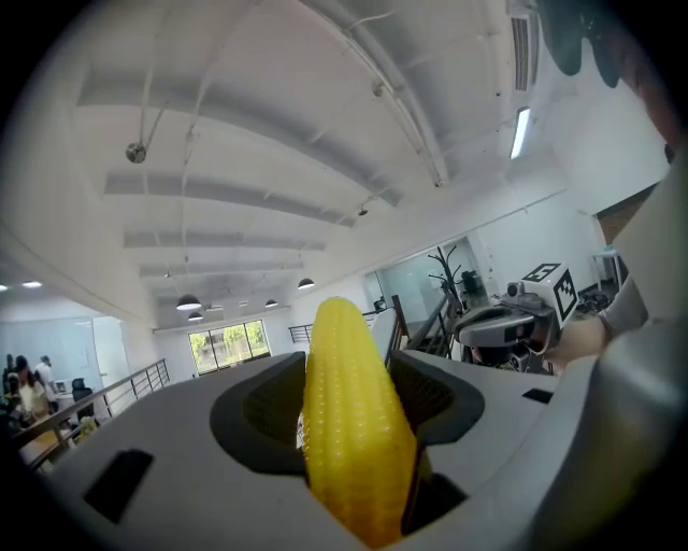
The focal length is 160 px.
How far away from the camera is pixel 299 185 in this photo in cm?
276.2

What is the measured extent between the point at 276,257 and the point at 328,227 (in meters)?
2.06

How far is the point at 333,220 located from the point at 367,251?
4.366 ft

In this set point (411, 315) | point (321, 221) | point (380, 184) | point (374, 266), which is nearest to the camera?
point (380, 184)

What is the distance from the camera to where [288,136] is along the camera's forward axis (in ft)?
5.29

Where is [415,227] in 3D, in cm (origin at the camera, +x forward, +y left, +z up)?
(379.4, -175.0, 117.1)

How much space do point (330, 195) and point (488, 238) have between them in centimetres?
424.8

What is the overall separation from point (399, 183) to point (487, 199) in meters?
1.99

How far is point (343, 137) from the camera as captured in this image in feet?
6.29

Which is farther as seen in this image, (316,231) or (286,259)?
(286,259)

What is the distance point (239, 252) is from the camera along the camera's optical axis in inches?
159.37

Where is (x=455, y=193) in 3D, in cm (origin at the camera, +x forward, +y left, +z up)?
(306.2, -249.8, 185.1)

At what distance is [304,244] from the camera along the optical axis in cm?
501.8

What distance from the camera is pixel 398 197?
3835mm

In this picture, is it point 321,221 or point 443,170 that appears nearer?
point 443,170

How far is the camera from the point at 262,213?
3.12 metres

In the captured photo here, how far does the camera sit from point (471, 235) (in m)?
4.00

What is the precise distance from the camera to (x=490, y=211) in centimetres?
265.2

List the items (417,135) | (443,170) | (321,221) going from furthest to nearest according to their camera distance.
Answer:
1. (321,221)
2. (443,170)
3. (417,135)

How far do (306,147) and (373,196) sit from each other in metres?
1.42

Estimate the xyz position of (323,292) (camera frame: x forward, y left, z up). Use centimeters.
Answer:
(593.7, 82.2, -65.5)

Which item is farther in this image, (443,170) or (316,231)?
(316,231)

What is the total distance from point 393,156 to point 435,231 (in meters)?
1.97
